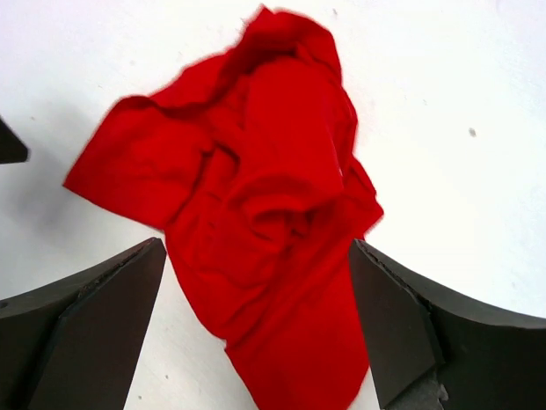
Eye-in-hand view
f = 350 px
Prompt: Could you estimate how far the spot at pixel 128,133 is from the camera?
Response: It's roughly 41.4 cm from the lens.

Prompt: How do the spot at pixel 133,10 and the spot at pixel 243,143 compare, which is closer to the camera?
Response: The closer one is the spot at pixel 243,143.

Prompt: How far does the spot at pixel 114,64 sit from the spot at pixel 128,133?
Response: I get 10.6 cm.

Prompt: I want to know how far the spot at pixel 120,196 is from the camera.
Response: Around 39.6 cm.

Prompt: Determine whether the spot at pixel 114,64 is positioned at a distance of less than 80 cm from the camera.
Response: yes

